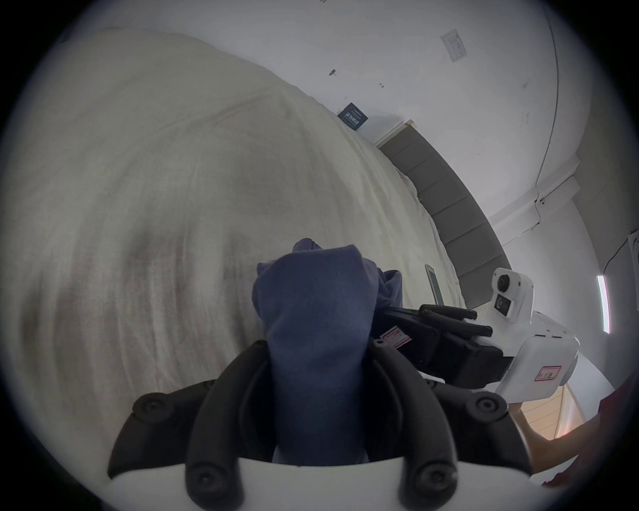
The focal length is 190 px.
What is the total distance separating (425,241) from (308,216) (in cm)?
57.9

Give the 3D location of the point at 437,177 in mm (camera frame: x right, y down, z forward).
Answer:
(621, -414, 831)

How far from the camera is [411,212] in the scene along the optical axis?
66.7cm

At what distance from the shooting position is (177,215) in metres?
0.11

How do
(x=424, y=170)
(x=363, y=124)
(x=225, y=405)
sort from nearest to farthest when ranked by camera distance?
(x=225, y=405) → (x=424, y=170) → (x=363, y=124)

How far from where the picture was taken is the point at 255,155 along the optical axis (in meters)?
0.19

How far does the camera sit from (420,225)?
0.68 metres

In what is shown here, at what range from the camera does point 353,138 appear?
65.3 centimetres

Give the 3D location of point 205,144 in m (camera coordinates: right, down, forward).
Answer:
(-0.112, -0.111, 0.146)

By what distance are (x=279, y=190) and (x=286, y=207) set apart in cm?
2.3

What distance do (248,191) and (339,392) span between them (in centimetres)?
17.0

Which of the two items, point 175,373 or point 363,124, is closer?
point 175,373

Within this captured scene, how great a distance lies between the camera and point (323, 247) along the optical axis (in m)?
0.21

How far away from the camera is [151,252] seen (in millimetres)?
85

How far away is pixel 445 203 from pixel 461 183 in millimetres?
150

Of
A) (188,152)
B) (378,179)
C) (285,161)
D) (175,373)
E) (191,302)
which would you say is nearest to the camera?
(175,373)

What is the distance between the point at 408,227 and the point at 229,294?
550 mm

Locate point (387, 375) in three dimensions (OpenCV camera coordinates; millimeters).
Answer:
(28, 49, 64)

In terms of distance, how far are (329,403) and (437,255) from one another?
79.3 cm

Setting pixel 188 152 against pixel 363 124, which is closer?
pixel 188 152

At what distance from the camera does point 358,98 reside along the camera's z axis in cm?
85.4

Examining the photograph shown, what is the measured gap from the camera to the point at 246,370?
2.70 inches

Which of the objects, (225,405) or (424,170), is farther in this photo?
(424,170)
